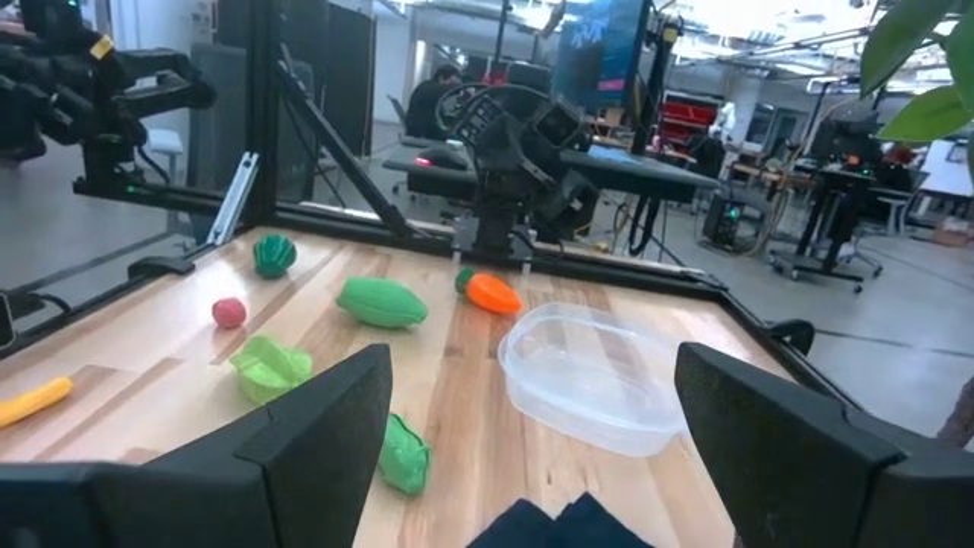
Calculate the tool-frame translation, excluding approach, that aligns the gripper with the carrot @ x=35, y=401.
30.8 centimeters left; 13.4 centimeters down
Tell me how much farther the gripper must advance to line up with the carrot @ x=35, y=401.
17.7 centimeters
